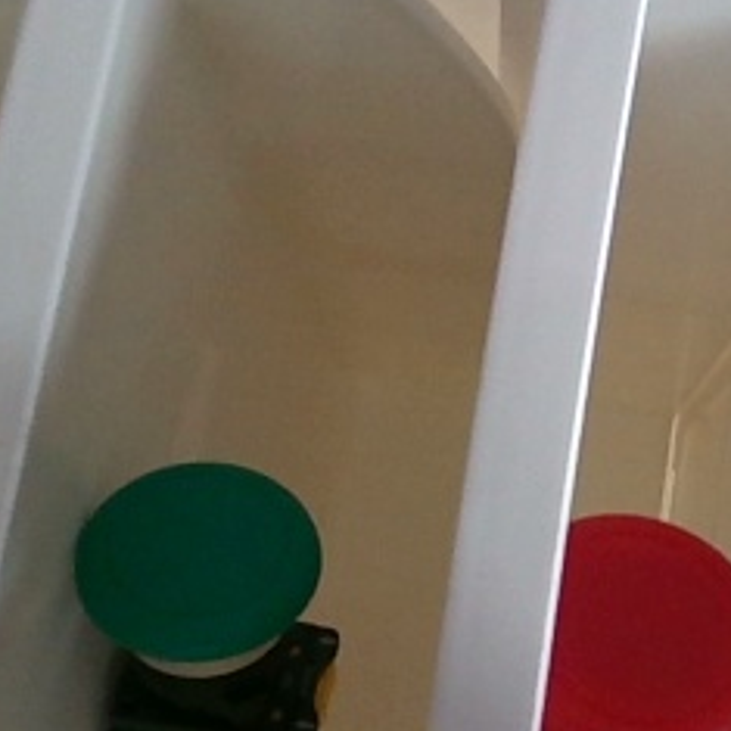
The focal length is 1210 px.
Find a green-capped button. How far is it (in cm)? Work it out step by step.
Location: (197, 558)
Edges: (197, 465), (197, 661)
Size in pixels = 661 - 465 = 196 px
Real size ≈ 3.3 cm
Distance from the camera = focal length × real size / size in pixels = 1210 × 3.3 / 196 = 20.4 cm
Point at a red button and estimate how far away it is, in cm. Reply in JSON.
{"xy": [661, 636], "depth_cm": 17.5}
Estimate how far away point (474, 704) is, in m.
0.134
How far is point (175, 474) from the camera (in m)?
0.196
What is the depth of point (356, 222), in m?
0.263
